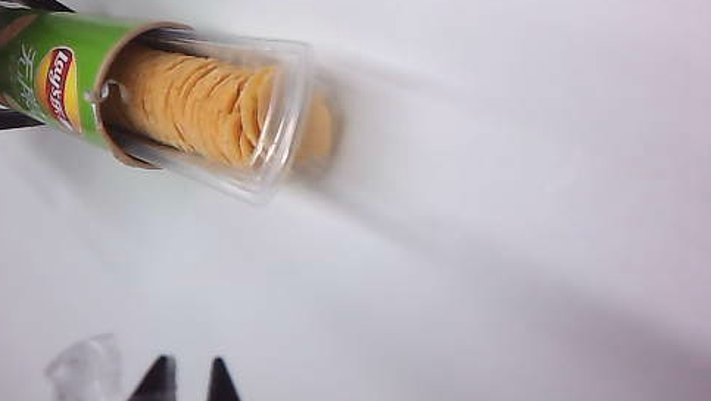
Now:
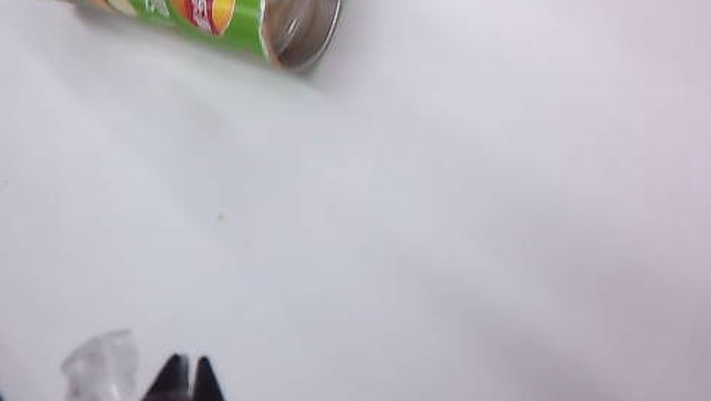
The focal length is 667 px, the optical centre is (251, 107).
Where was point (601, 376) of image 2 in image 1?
out of view
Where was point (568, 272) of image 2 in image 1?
out of view
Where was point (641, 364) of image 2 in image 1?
out of view
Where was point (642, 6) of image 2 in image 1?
[499, 50]
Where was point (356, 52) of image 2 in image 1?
hidden
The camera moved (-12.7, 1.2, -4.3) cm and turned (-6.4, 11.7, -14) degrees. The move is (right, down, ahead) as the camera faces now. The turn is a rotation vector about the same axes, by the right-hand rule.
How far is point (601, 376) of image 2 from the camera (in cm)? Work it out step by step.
Same point in image 1: out of view, so can't triangulate
Depth by eye ~ 26.5 cm
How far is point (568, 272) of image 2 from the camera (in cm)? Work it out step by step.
Same point in image 1: out of view, so can't triangulate
Depth by eye ~ 28.0 cm
